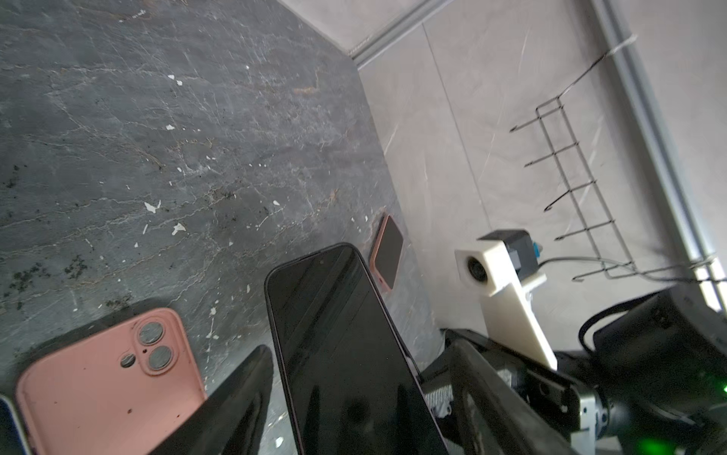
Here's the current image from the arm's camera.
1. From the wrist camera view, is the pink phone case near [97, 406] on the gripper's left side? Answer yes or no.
yes
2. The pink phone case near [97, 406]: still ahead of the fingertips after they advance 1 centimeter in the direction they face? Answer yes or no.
yes
